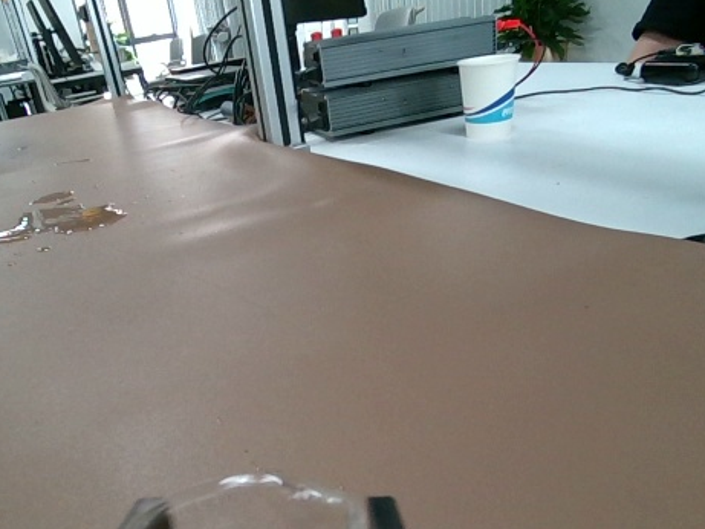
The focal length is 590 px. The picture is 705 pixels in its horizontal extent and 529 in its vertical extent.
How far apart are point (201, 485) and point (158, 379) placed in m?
0.084

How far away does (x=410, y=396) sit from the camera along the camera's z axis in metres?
0.251

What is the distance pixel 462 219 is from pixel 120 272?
0.253 m

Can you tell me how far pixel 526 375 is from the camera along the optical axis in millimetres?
257

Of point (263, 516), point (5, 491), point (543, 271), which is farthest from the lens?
point (543, 271)

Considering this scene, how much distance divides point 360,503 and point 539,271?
19.8 cm

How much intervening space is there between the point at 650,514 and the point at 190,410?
0.180 m

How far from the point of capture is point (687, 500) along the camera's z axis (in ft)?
0.614

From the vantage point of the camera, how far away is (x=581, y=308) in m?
0.305

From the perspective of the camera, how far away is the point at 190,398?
0.265 meters

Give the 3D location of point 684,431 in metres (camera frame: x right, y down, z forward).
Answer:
(0.118, 0.060, 0.215)

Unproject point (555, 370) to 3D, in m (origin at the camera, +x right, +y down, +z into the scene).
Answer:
(0.087, 0.046, 0.257)

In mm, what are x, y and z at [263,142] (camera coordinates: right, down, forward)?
(-117, -158, 781)

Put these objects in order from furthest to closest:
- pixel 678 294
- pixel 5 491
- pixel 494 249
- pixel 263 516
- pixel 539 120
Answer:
pixel 539 120 > pixel 494 249 > pixel 678 294 > pixel 5 491 > pixel 263 516

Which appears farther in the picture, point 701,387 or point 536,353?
point 536,353

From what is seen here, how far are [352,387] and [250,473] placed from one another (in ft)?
0.209

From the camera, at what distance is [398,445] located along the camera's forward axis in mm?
223

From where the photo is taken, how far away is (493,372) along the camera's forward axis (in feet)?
0.858

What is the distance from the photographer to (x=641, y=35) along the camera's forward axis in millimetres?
1125

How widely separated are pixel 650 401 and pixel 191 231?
1.202 ft

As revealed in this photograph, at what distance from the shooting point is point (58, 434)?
24.8 cm

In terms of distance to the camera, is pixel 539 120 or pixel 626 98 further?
pixel 626 98

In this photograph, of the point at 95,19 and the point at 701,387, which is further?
the point at 95,19
